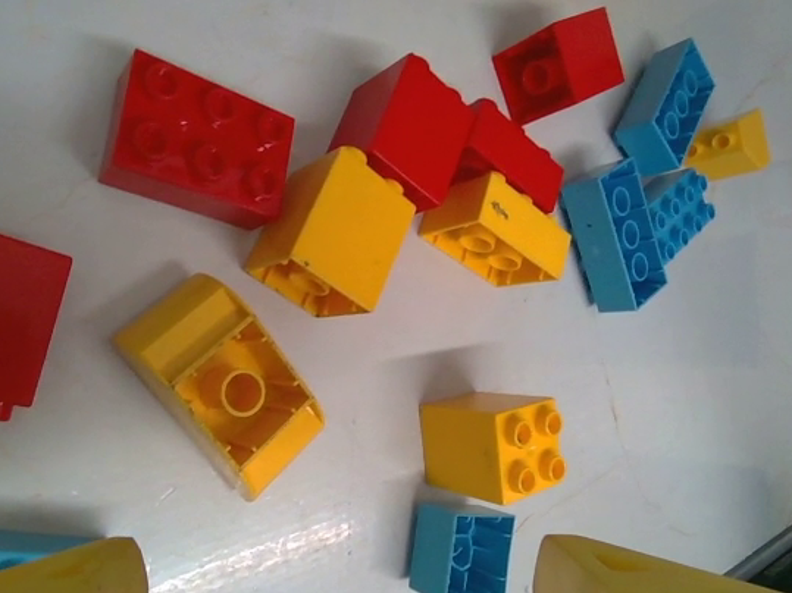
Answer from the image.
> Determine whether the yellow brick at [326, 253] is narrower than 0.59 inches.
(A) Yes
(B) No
B
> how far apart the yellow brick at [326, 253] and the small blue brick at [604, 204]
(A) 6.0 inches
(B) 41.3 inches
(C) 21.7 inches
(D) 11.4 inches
A
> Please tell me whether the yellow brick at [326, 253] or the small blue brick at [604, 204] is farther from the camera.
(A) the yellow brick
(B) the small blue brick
B
